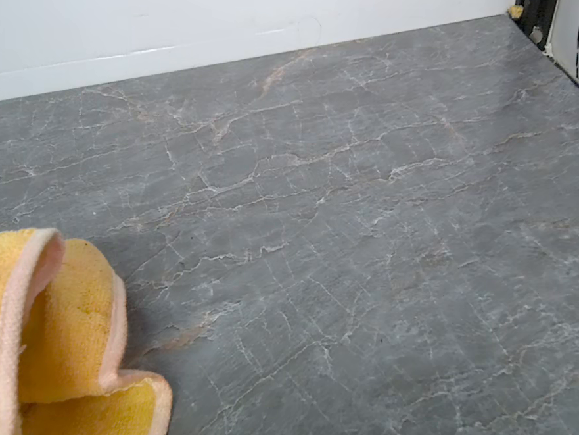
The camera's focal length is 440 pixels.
Q: Tell me by how much the point at column 530, row 174 is farther from the camera than the point at column 525, row 258. Measure in centimeters.
A: 4.0 centimetres
Q: Estimate how far the point at column 267, row 374 lies from the point at column 576, row 391 in the physical scene. Measure in centimeters.
A: 13.5 centimetres
Q: the depth at the point at column 315, row 182 in centimeters?
A: 28.9 centimetres
Q: Tell me the distance from the viewpoint to the point at column 568, row 19. Measure in centimeters.
A: 40.2 centimetres
Q: The point at column 530, row 174 to the point at column 525, row 258, how far in centimeters?
A: 6.6 centimetres
